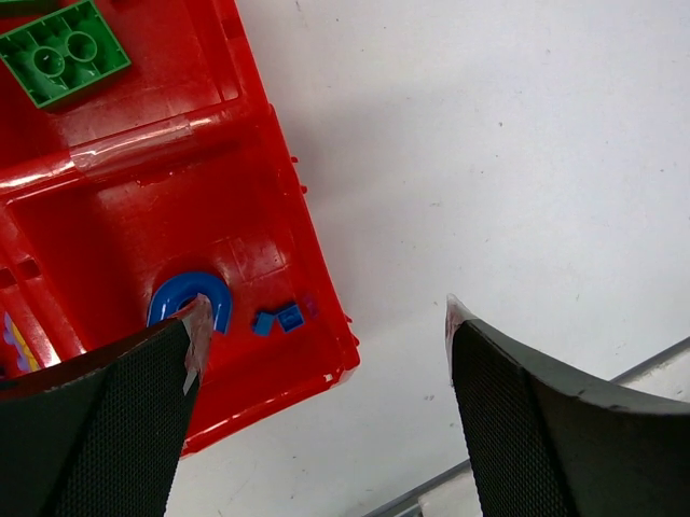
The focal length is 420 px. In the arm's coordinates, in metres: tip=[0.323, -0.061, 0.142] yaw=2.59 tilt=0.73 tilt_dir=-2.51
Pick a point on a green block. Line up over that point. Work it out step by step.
Green block: pixel (63, 52)
Going straight down, the gripper lands at: (270, 246)
Gap right in the image ≈ -0.098 m
Gap up in the image ≈ 0.102 m
Image right, in the arm's axes = (cos(yaw), sin(yaw)) = (cos(2.59), sin(2.59)) = (-0.852, 0.524)
Image up, in the arm's axes = (-sin(yaw), cos(yaw)) = (-0.524, -0.852)
Move = gap right * image right + gap up * image up = -0.098 * (-0.852, 0.524) + 0.102 * (-0.524, -0.852) = (0.030, -0.138) m
Target = tip + move = (0.323, -0.061) + (0.030, -0.138) = (0.353, -0.199) m
Distance to move = sqrt(0.030^2 + (-0.138)^2) = 0.141 m
Lined up before moving (within 0.02 m)? 0.141 >= 0.02, so no
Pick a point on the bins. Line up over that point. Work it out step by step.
Bins: pixel (270, 162)
Going straight down, the gripper lands at: (270, 246)
Gap right in the image ≈ -0.009 m
Gap up in the image ≈ 0.052 m
Image right, in the arm's axes = (cos(yaw), sin(yaw)) = (cos(2.59), sin(2.59)) = (-0.852, 0.524)
Image up, in the arm's axes = (-sin(yaw), cos(yaw)) = (-0.524, -0.852)
Move = gap right * image right + gap up * image up = -0.009 * (-0.852, 0.524) + 0.052 * (-0.524, -0.852) = (-0.020, -0.049) m
Target = tip + move = (0.323, -0.061) + (-0.020, -0.049) = (0.303, -0.110) m
Distance to move = sqrt((-0.020)^2 + (-0.049)^2) = 0.053 m
Lined up before moving (within 0.02 m)? 0.053 >= 0.02, so no
